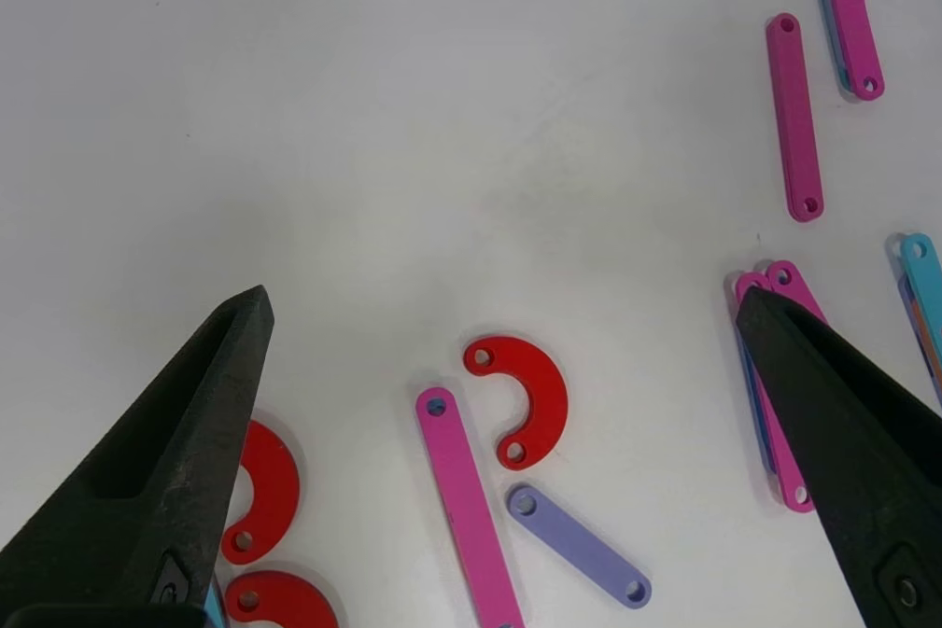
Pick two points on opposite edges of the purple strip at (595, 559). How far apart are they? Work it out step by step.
Real size ≈ 9.1 cm
Opposite edges: (510, 491), (648, 601)
Size in the image = √((648 − 510)² + (601 − 491)²) = 176 px
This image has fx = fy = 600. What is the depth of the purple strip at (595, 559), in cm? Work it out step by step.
Depth = focal length × real size / size in the image = 600 × 9.1 / 176 = 31.0 cm
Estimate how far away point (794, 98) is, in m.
0.353
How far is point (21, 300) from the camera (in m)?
0.284
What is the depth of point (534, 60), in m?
0.340
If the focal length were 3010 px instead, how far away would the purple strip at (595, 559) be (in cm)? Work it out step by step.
Depth = focal length × real size / size in the image = 3010 × 9.1 / 176 = 155.6 cm
